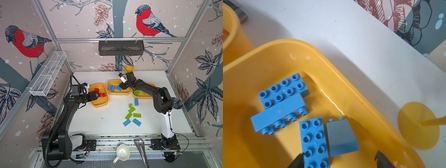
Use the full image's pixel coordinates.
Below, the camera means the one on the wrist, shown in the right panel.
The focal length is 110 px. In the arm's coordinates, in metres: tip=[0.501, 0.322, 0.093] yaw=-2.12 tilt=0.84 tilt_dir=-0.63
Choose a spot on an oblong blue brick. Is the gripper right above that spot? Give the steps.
Oblong blue brick: at (315, 146)
Where the gripper would land: (338, 155)
Offset right in the image ~ -0.027 m
Offset up in the image ~ 0.007 m
Image right, in the arm's axes = (cos(yaw), sin(yaw)) = (cos(-2.12), sin(-2.12)) = (-0.522, -0.853)
Image up, in the arm's axes = (-sin(yaw), cos(yaw)) = (0.853, -0.522)
Move = offset right * image right + offset up * image up = -0.027 * (-0.522, -0.853) + 0.007 * (0.853, -0.522) = (0.020, 0.019) m
Target = tip + move = (0.501, 0.322) + (0.020, 0.019) = (0.521, 0.341) m
Length of the move = sqrt(0.020**2 + 0.019**2) = 0.028 m
Lined up (within 0.02 m)? 0.028 >= 0.02, so no
